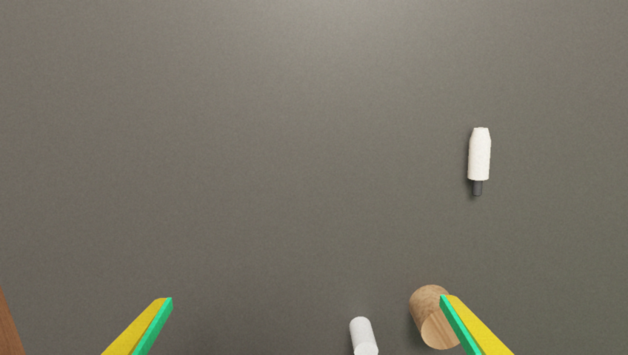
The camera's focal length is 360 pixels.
If I want the fingers aimed exactly at the plug, how do I shift them without going forward? Answer in centimetres. 9.7 to the right, 3.1 up
Give me the fingertip distance to pixel (192, 148). Answer in centimetres. Leave out the unit. 12.0
I'd like to know the vertical offset, gripper frame, from my fingers' line to the cylinder. Answer in centimetres. 6.1 down
